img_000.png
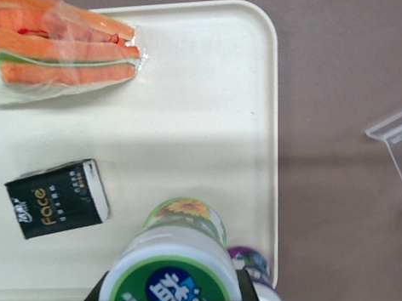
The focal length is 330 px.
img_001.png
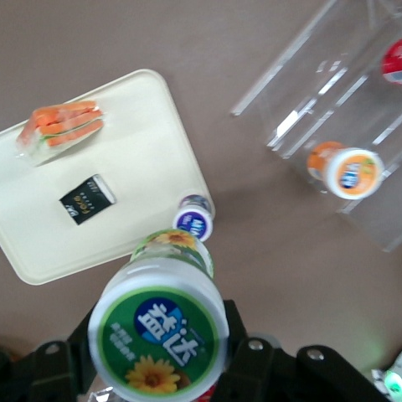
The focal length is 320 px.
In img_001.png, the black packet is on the left.
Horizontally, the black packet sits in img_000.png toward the left.
